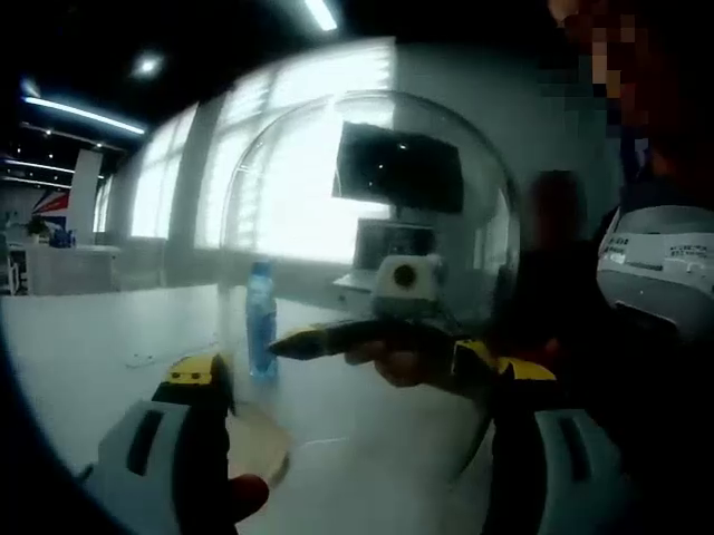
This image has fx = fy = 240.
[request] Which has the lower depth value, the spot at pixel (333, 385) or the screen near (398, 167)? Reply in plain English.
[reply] the spot at pixel (333, 385)
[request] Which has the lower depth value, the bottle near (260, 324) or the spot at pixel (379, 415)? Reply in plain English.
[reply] the spot at pixel (379, 415)
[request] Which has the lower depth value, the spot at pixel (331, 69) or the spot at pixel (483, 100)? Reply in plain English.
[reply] the spot at pixel (483, 100)
